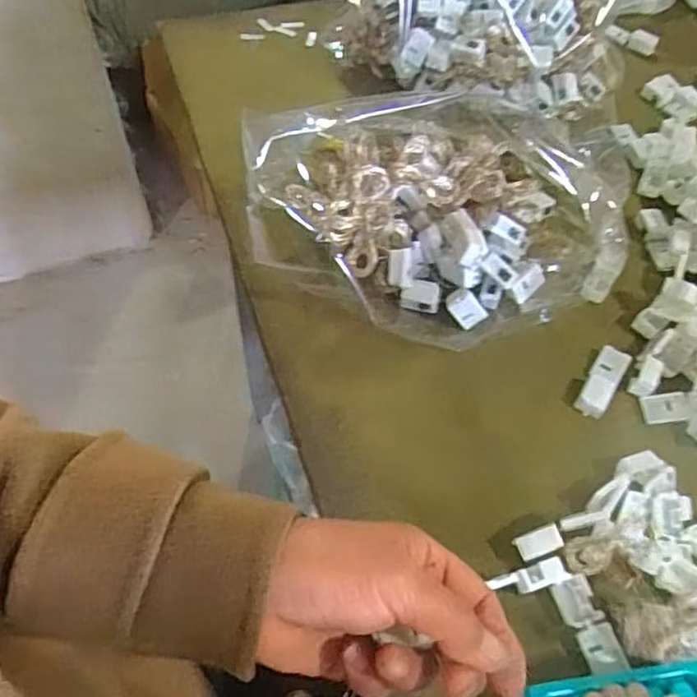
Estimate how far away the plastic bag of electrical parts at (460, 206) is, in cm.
45.5
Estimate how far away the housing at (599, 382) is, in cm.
43.5
